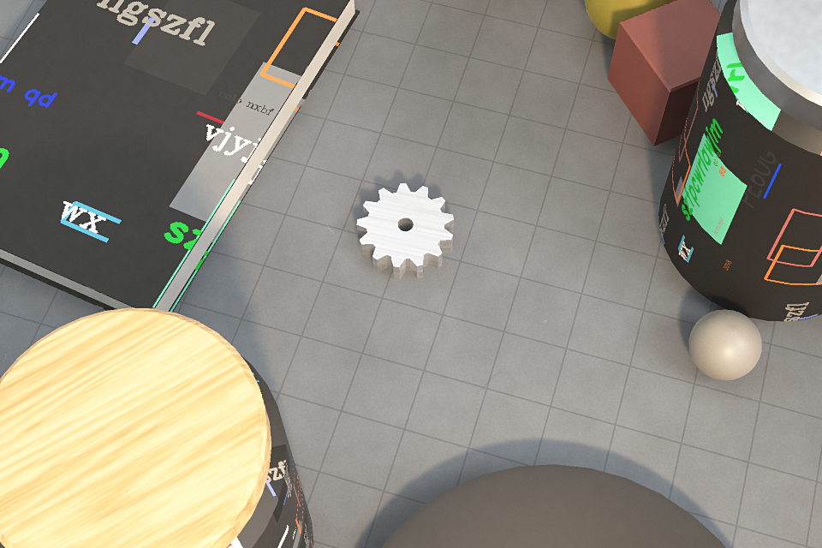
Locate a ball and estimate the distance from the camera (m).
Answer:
(725, 344), 0.449 m

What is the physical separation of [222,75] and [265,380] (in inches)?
5.48

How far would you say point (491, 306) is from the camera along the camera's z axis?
1.597ft

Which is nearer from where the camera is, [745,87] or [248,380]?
[248,380]

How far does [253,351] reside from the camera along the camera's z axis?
0.479 m

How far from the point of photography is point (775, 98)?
37.6cm

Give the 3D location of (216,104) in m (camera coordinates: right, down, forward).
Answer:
(-0.083, -0.072, 0.513)

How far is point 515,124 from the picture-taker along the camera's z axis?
0.529 m

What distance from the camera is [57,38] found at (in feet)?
1.743

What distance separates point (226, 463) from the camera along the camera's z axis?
1.079ft

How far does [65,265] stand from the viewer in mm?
477

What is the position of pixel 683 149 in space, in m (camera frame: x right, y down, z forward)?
(0.102, -0.047, 0.449)

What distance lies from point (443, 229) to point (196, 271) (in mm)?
104

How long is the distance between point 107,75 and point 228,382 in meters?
0.230

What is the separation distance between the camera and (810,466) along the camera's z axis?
1.488 feet

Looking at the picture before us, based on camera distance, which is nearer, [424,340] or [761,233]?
[761,233]

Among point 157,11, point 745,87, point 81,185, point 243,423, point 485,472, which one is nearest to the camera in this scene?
point 243,423

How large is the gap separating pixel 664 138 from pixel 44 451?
302 millimetres
